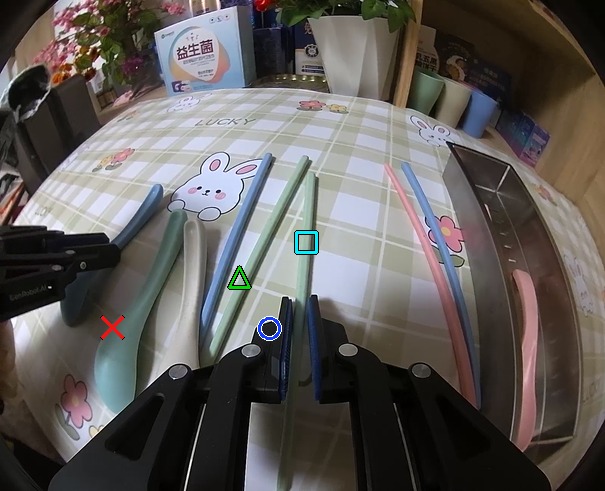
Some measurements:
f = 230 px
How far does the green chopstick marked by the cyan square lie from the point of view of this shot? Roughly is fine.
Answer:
0.16 meters
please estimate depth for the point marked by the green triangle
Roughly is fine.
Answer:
0.14 meters
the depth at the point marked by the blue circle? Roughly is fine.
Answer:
0.10 meters
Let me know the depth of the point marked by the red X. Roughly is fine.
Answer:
0.11 meters
